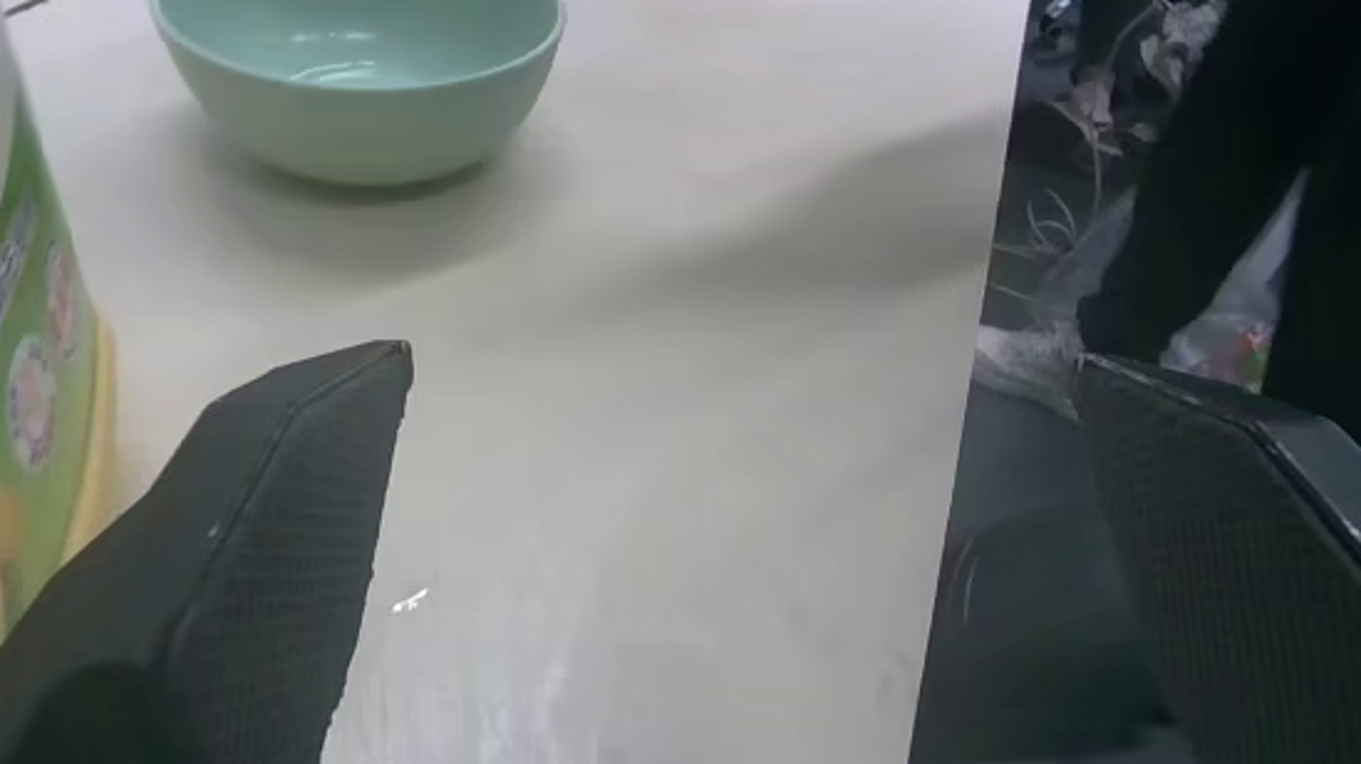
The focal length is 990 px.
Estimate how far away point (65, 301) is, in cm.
17.5
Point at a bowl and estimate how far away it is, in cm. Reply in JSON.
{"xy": [360, 53], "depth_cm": 36.3}
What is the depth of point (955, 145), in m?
0.404
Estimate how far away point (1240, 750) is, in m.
0.073
